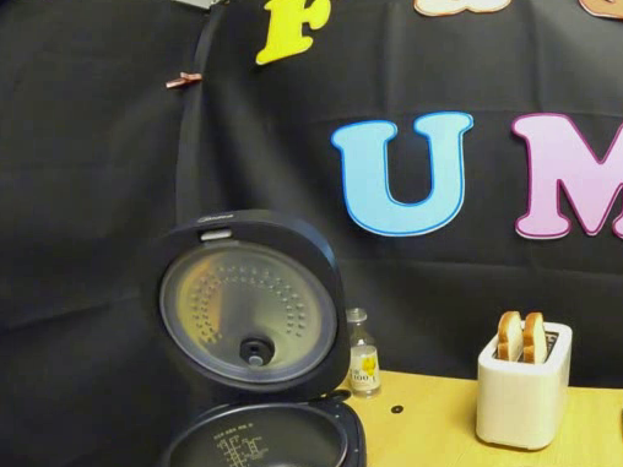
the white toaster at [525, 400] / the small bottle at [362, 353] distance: 14.2 in
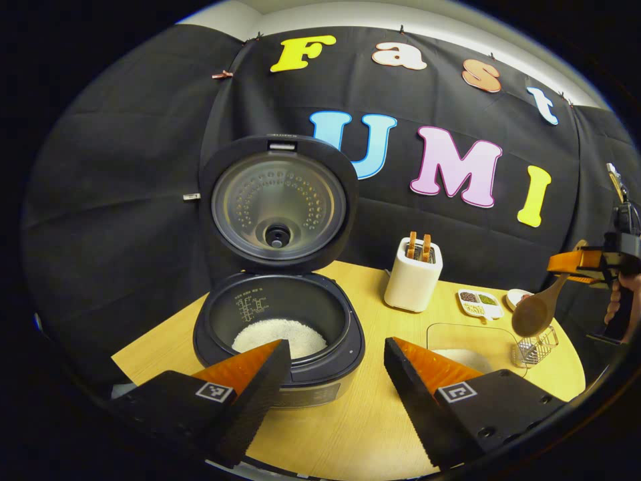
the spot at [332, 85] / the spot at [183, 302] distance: 50.8 in
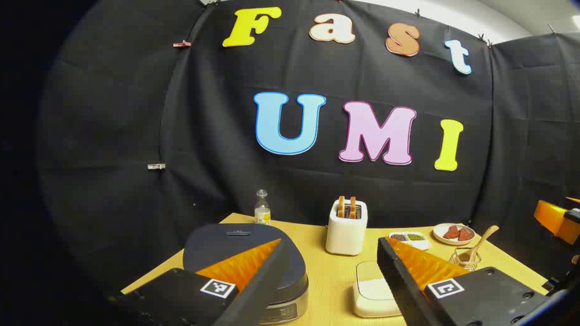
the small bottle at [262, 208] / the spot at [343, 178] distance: 14.6 in
